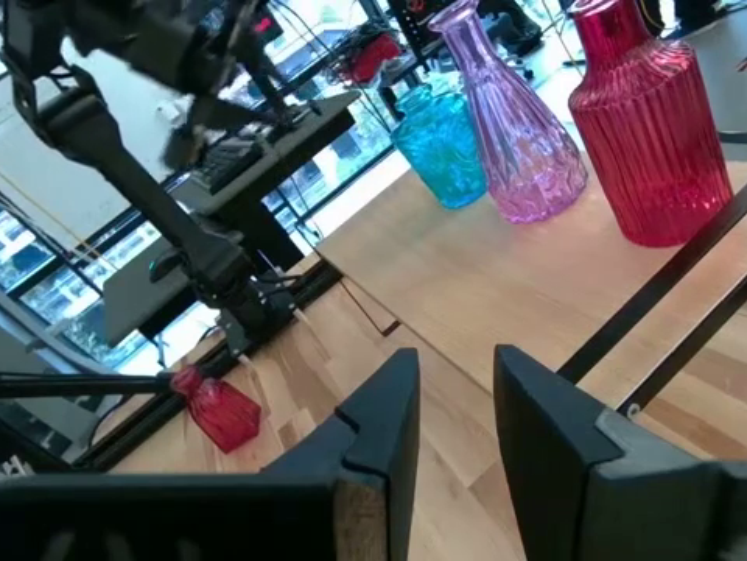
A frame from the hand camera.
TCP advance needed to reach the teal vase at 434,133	32.1 centimetres
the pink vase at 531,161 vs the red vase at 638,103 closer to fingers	the red vase
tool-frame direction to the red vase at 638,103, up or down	up
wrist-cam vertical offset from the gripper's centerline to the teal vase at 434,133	2.5 centimetres up
